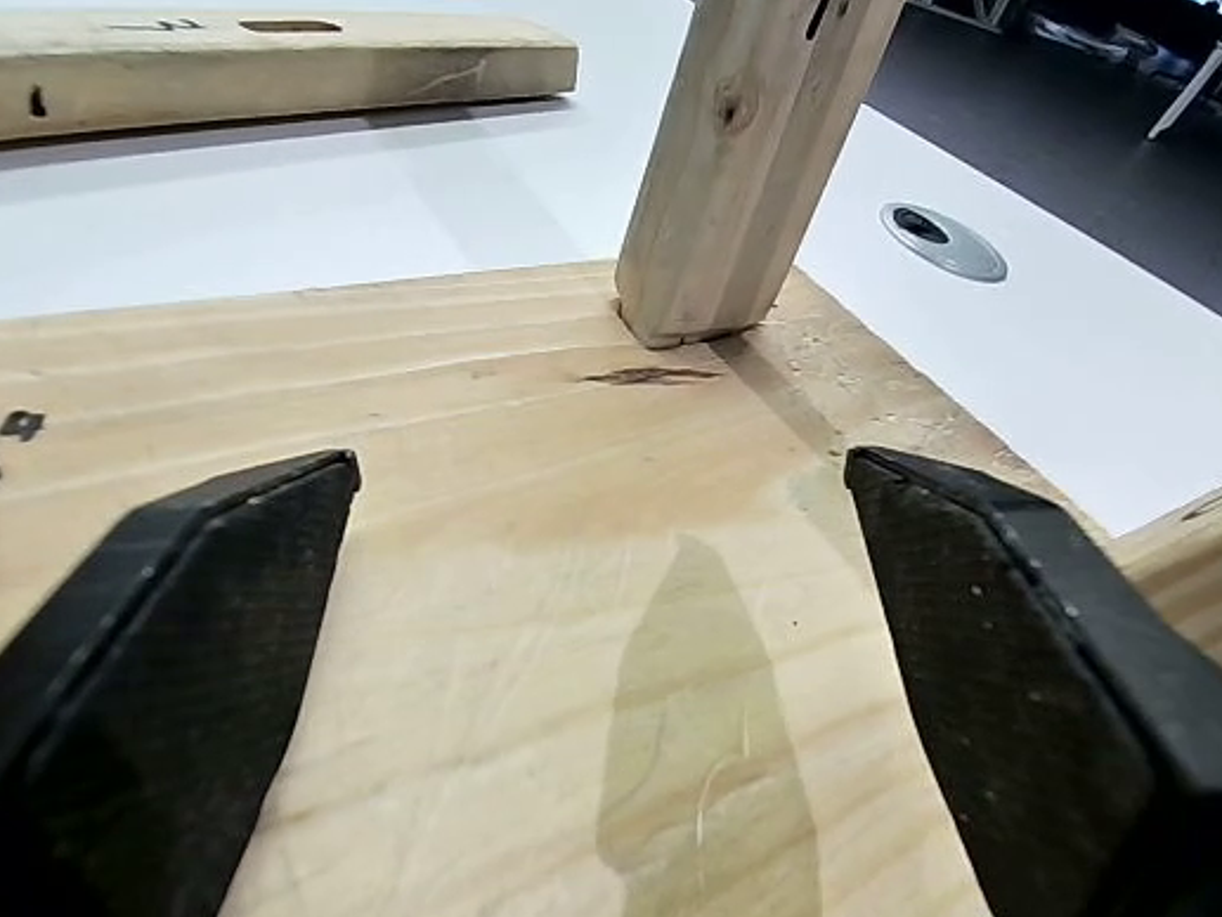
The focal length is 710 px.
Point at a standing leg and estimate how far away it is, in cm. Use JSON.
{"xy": [785, 62], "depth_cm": 13.4}
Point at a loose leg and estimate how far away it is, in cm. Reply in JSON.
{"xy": [204, 62], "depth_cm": 18.5}
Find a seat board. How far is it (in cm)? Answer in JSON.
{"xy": [511, 514], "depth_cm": 12.3}
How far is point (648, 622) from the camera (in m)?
0.115
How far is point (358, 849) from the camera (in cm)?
8.4
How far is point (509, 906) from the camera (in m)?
0.084
